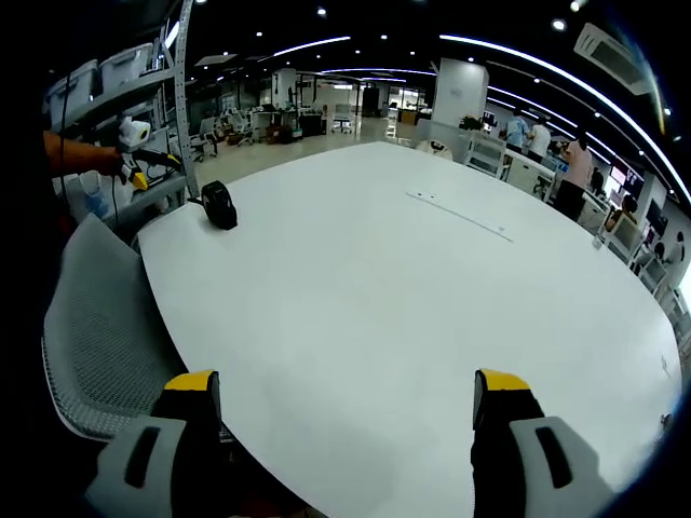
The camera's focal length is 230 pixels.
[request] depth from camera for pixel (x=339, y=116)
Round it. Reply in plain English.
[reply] 4.9 m from the camera.
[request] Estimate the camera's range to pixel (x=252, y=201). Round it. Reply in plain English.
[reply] 0.5 m, roughly.
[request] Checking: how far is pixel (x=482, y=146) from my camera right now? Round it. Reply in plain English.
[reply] The camera is 2.0 m from pixel (x=482, y=146).
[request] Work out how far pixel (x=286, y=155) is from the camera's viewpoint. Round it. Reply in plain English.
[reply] It's about 3.4 m away.
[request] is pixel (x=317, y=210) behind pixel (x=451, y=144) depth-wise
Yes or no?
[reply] No
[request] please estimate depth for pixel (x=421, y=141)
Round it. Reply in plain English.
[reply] Its depth is about 1.4 m.
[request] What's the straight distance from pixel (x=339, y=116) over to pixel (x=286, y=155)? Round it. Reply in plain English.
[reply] Approximately 2.6 m.
